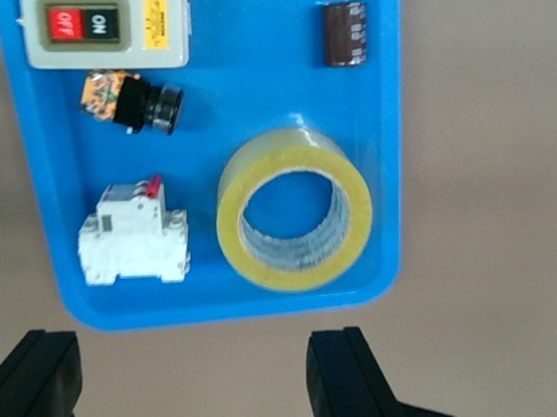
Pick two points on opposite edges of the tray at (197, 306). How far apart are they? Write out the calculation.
True size ~ 26.5 cm
Opposite edges: (13, 103), (401, 62)
Size in the image = sqrt((401 - 13)**2 + (103 - 62)**2) = 390 px
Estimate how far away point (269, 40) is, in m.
0.374
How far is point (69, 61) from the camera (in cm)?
32.3
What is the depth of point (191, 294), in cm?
42.0
